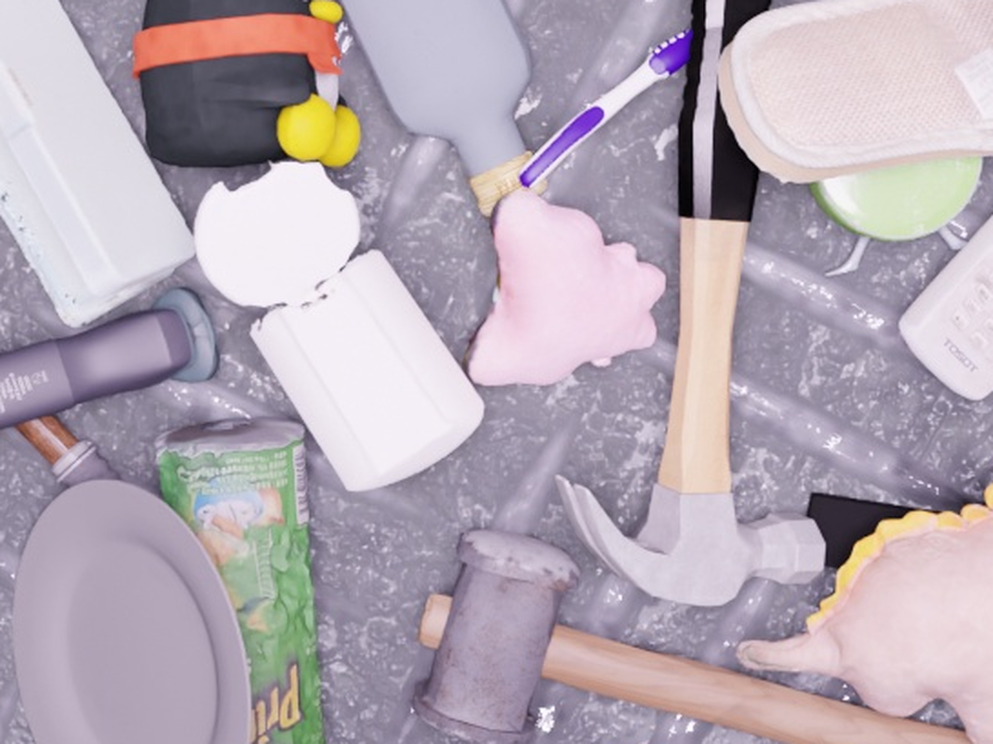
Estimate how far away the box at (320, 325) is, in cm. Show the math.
Edges: (219, 182), (412, 476)
Real size ≈ 16.2 cm
Apparent size = √((412 - 219)² + (476 - 182)²) = 352 px
Focal length ≈ 1670 px
Distance = focal length × real size / apparent size = 1670 × 16.2 / 352 = 76.9 cm
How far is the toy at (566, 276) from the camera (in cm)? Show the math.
Edges: (474, 337), (656, 337)
Real size ≈ 8.7 cm
Apparent size = 656 - 474 = 182 px
Distance = focal length × real size / apparent size = 1670 × 8.7 / 182 = 79.8 cm
